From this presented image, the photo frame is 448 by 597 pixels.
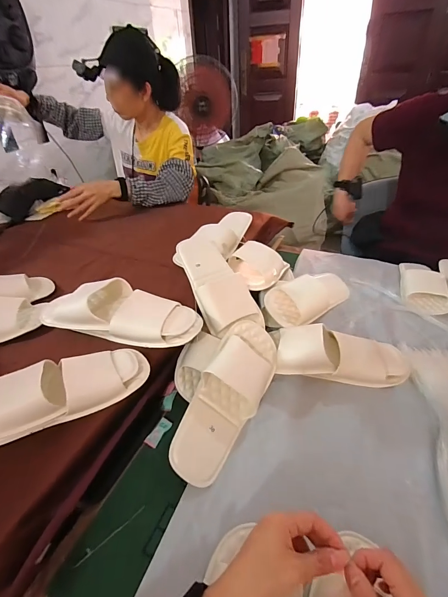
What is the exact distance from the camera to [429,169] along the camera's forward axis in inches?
35.81

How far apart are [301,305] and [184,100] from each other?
1.91 meters

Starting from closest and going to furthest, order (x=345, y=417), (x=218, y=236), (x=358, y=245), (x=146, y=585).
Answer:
(x=146, y=585) → (x=345, y=417) → (x=218, y=236) → (x=358, y=245)

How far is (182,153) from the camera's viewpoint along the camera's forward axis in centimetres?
110.0

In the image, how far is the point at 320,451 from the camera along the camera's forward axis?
1.543 feet

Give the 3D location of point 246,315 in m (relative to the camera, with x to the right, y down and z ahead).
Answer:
(0.043, 0.032, 0.591)

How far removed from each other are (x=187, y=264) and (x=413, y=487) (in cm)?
51.3

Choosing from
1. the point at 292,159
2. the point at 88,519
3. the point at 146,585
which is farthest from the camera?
the point at 292,159

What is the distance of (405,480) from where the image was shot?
16.64 inches

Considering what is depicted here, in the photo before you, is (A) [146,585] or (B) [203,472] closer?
(A) [146,585]

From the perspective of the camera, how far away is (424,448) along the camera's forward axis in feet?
1.49

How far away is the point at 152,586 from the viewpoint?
353 millimetres

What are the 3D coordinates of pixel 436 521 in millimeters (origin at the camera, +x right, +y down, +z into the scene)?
(264, 277, 383)

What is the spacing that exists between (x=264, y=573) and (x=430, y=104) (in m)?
1.08

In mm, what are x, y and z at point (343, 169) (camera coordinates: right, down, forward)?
(436, -470, 1119)

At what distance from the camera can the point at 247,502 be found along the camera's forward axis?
420 mm

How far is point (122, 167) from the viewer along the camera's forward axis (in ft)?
4.19

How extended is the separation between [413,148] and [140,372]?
3.271 ft

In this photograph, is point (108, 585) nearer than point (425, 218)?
Yes

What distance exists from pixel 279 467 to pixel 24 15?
2705 millimetres

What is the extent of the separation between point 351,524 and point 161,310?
0.41 metres

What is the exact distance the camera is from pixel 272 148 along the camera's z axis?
2.47 metres

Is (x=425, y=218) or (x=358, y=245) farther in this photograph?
(x=358, y=245)
